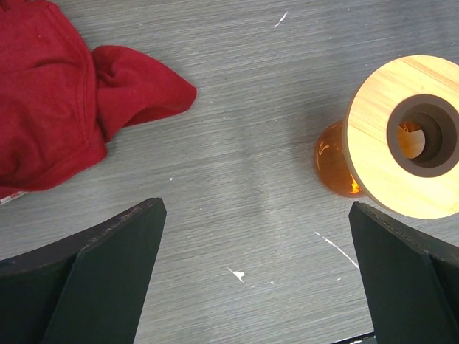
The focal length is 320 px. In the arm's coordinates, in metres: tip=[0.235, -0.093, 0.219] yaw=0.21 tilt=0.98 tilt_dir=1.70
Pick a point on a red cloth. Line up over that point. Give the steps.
Red cloth: pixel (22, 101)
Where the gripper would land: (236, 205)
Error right in the image: about -0.196 m
Error up in the image: about 0.095 m
Image right, in the arm's axes = (cos(yaw), sin(yaw)) = (cos(0.21), sin(0.21)) = (0.978, 0.208)
Image up, in the arm's axes = (-sin(yaw), cos(yaw)) = (-0.208, 0.978)
Move = error right * image right + error up * image up = -0.196 * (0.978, 0.208) + 0.095 * (-0.208, 0.978) = (-0.211, 0.052) m
Target = tip + move = (0.235, -0.093) + (-0.211, 0.052) = (0.024, -0.041) m
Distance to move = sqrt((-0.211)^2 + 0.052^2) = 0.217 m
Lined up before moving (within 0.02 m)? 0.217 >= 0.02, so no
